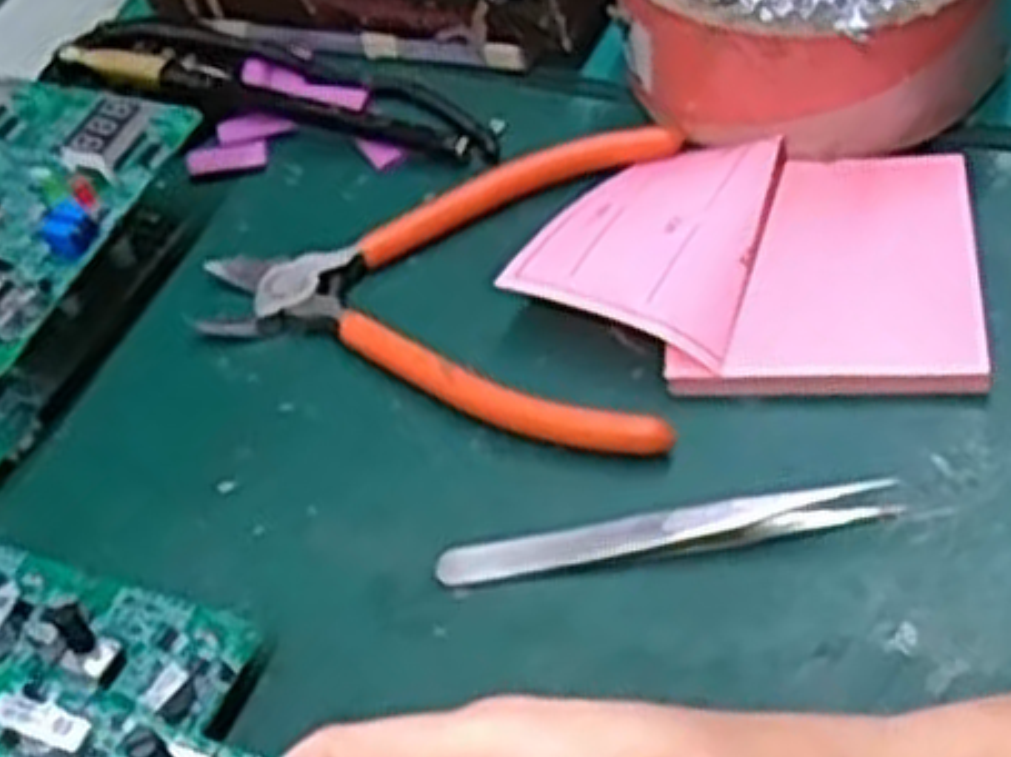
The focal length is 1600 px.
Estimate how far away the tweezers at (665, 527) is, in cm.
39.7
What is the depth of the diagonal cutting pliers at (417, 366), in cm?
46.9
